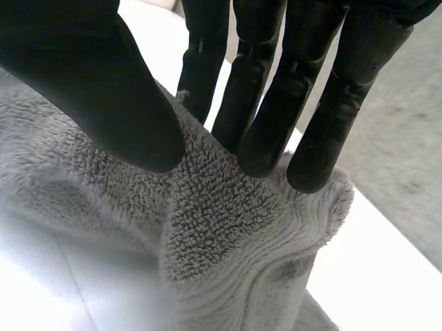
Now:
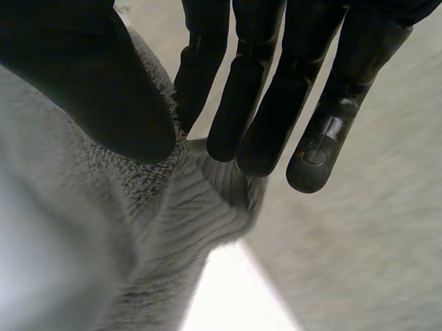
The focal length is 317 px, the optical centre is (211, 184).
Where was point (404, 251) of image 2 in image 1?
out of view
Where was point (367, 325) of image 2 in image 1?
out of view
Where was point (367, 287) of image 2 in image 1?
out of view
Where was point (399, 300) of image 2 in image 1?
out of view
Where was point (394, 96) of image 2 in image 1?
out of view
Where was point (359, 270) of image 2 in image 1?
out of view
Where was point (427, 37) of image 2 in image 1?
out of view
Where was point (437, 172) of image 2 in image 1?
out of view
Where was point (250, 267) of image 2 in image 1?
out of view
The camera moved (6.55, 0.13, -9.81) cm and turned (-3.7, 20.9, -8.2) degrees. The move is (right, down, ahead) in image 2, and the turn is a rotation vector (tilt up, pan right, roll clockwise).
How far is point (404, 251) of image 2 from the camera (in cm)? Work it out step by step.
Same point in image 1: out of view, so can't triangulate
Estimated depth ~ 60.3 cm
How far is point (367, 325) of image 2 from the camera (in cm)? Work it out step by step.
Same point in image 1: out of view, so can't triangulate
Estimated depth ~ 64.9 cm
